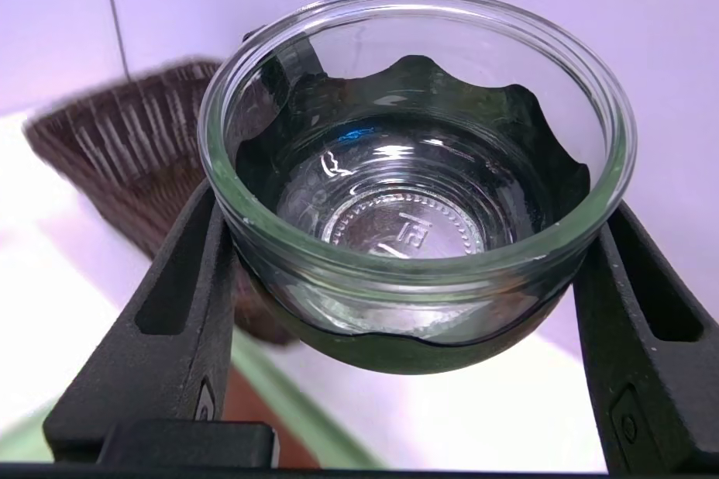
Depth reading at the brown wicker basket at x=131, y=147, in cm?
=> 46.3
